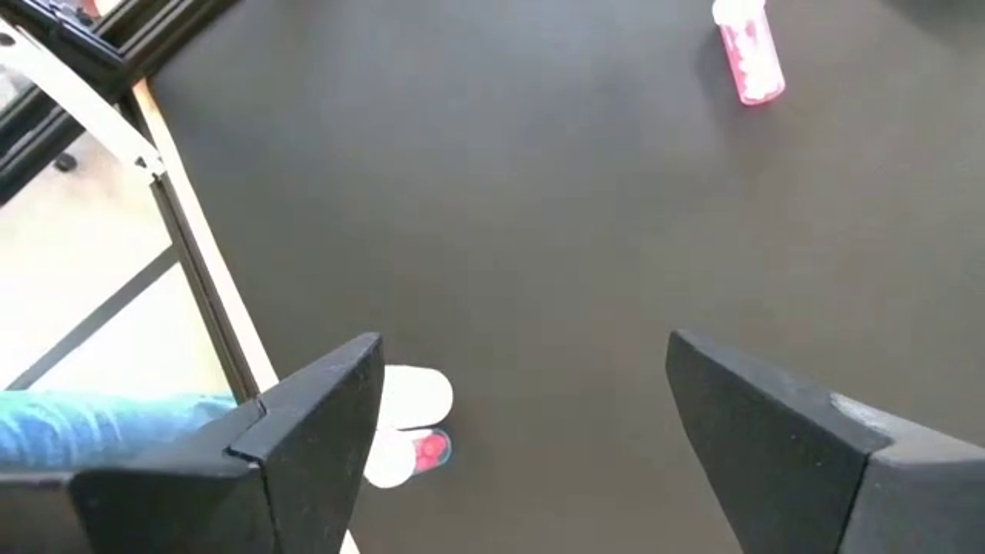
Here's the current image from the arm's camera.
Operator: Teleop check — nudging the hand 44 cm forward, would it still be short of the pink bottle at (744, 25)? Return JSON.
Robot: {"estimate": false}
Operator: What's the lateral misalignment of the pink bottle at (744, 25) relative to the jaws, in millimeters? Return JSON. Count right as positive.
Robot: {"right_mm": 131}
